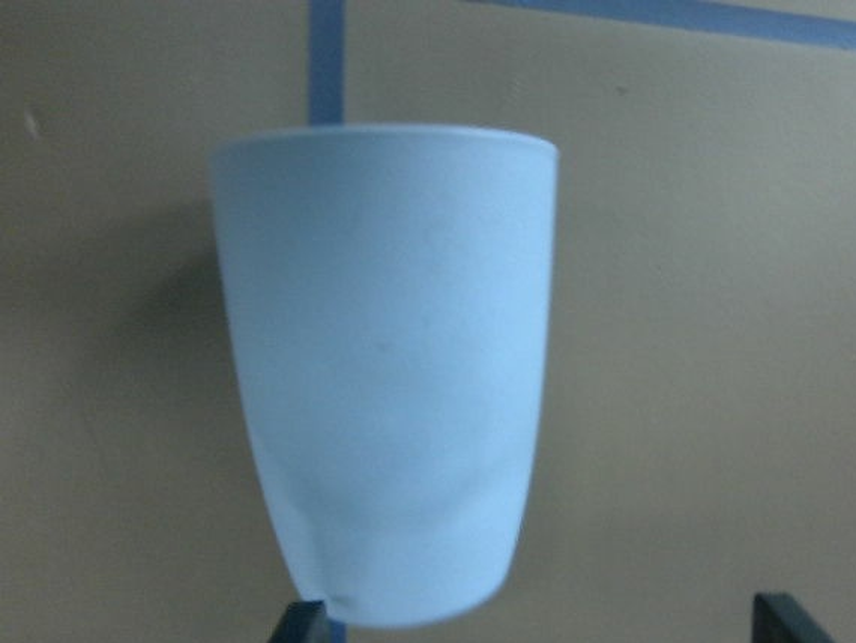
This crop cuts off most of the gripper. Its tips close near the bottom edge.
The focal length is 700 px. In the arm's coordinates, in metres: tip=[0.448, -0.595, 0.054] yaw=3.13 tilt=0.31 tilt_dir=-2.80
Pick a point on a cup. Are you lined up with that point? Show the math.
Cup: at (385, 248)
Going straight down, the gripper lands at: (508, 586)
Gap right in the picture ≈ -0.035 m
Gap up in the picture ≈ 0.082 m
Picture right, in the arm's axes = (cos(yaw), sin(yaw)) = (cos(3.13), sin(3.13)) = (-1.000, 0.012)
Picture up, in the arm's axes = (-sin(yaw), cos(yaw)) = (-0.012, -1.000)
Move = gap right × picture right + gap up × picture up = -0.035 × (-1.000, 0.012) + 0.082 × (-0.012, -1.000) = (0.034, -0.082) m
New position = tip + move = (0.448, -0.595) + (0.034, -0.082) = (0.482, -0.677) m
Distance to move = √(0.034² + (-0.082)²) = 0.089 m
Lined up (within 0.02 m)? 0.089 ≥ 0.02, so no
